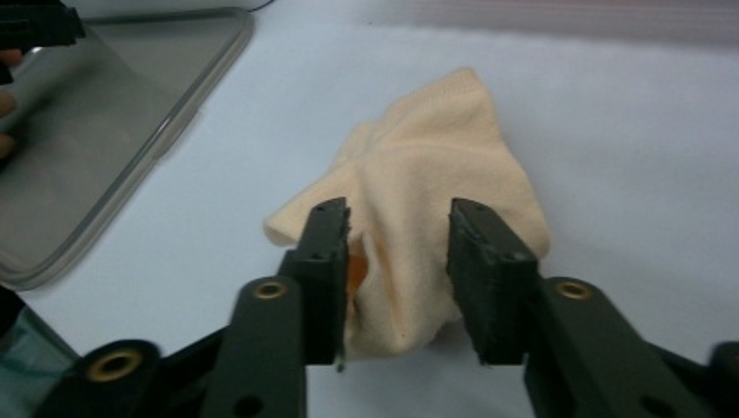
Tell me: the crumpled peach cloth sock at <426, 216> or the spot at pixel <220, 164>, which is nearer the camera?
Weighing the crumpled peach cloth sock at <426, 216> against the spot at pixel <220, 164> for camera distance, the nearer is the crumpled peach cloth sock at <426, 216>.
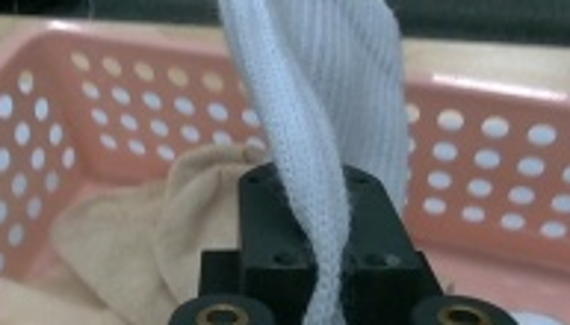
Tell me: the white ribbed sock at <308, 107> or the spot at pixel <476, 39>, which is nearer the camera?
Weighing the white ribbed sock at <308, 107> against the spot at pixel <476, 39> for camera distance, the nearer is the white ribbed sock at <308, 107>.
